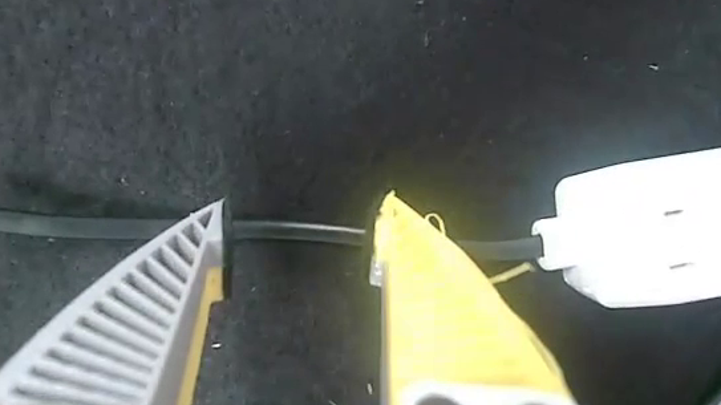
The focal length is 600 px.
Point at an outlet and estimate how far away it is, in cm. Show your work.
Position in the image: (659, 239)
Opposite edges: (627, 162), (649, 306)
Apparent span = √((649 - 627)² + (306 - 162)²) = 146 px
Real span ≈ 3.1 cm
Distance = focal length · real span / apparent span = 600 · 3.1 / 146 = 12.7 cm
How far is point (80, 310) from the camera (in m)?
0.092
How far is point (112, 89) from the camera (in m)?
0.139
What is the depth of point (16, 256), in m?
0.140
